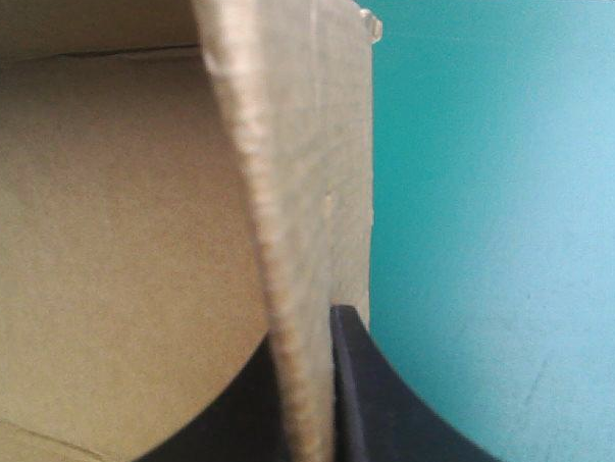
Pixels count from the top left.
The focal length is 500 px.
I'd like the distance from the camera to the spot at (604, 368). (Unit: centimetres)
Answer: 28 centimetres or so.
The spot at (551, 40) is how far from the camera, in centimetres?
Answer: It's 40 centimetres away.
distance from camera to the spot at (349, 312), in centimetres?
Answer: I'd estimate 11 centimetres.
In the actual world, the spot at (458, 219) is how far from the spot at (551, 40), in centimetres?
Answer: Approximately 17 centimetres.
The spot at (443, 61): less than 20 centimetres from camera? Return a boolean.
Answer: false
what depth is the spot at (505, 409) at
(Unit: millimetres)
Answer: About 287 millimetres.
